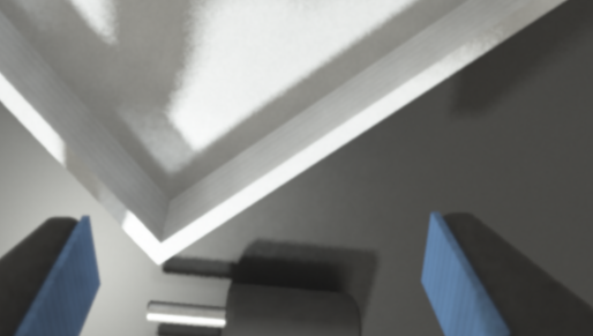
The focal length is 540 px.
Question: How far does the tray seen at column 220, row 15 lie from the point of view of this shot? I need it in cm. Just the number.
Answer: 9.9

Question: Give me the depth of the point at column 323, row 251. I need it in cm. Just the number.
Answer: 12.7

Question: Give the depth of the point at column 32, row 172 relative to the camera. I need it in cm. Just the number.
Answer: 11.1

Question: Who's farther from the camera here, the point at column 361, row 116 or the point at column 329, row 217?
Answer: point at column 329, row 217

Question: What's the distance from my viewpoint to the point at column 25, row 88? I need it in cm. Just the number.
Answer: 8.7

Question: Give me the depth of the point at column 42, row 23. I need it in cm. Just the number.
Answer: 9.6

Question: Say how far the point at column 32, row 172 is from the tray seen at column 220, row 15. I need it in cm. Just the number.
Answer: 5.3

